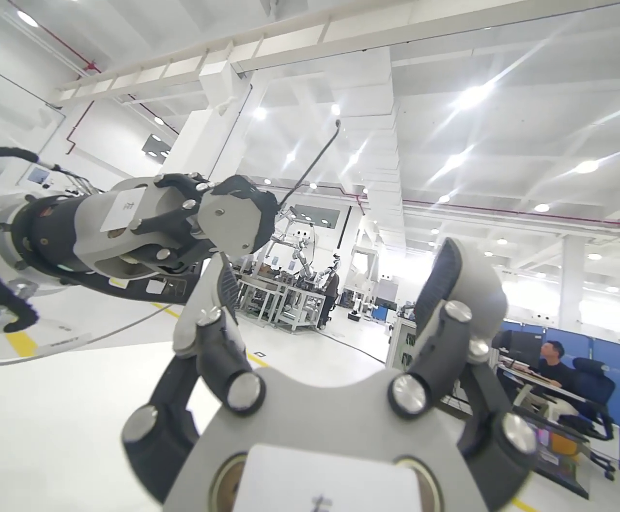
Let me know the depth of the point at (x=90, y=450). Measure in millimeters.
309mm.
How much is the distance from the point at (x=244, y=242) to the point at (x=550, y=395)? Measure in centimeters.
352.4cm.
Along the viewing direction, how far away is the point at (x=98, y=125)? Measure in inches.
204.1in.
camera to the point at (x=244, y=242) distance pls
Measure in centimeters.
16.4cm.
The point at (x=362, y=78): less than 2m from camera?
Nope.
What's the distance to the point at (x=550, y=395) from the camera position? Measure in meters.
2.228m.
